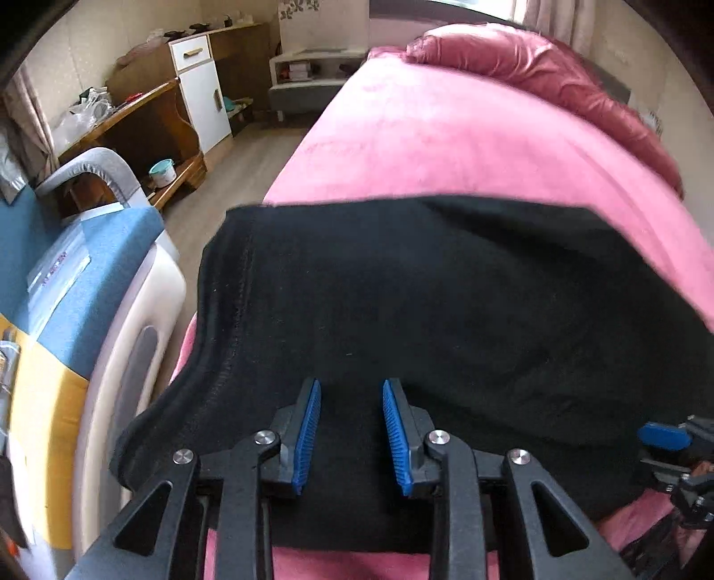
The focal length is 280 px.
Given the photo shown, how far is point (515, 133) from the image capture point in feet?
1.022

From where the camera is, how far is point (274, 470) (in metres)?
0.067

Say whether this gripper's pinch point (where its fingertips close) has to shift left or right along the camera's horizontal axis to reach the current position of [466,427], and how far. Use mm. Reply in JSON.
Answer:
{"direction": "right", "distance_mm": 54}

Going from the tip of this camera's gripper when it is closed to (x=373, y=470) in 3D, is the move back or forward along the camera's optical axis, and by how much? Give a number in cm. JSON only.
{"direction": "back", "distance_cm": 2.5}

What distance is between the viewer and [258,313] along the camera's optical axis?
0.456ft

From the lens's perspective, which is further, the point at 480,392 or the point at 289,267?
the point at 289,267

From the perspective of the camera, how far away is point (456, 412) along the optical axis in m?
0.114

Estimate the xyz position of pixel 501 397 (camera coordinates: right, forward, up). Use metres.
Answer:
(0.074, 0.116, -0.043)

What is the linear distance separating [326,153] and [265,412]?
0.277 meters

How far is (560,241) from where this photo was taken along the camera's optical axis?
146 mm

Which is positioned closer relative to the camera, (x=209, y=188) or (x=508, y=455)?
(x=508, y=455)

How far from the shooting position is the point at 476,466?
67mm

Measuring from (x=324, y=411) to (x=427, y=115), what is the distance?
42.1cm

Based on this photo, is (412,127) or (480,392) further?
(412,127)

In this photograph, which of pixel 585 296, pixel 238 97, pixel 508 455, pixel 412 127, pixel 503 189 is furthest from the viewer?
pixel 238 97

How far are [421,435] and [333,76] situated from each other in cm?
180.8

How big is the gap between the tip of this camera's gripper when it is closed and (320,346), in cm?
2.3

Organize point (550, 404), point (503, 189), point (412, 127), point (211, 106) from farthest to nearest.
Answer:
point (211, 106) → point (412, 127) → point (503, 189) → point (550, 404)

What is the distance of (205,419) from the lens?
0.367 feet

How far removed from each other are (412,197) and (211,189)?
46.34 inches

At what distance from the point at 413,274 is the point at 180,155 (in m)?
1.281

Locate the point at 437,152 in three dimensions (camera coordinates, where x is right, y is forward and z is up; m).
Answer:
(0.099, 0.264, 0.181)

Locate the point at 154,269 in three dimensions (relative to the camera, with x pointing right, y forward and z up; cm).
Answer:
(-43.9, 49.4, 9.2)

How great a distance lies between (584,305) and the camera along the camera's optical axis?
129mm

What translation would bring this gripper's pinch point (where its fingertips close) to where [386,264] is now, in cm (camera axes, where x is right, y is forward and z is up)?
(2.0, 1.6, 6.0)

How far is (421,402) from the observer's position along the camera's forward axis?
0.118m

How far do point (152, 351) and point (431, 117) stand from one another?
0.708 metres
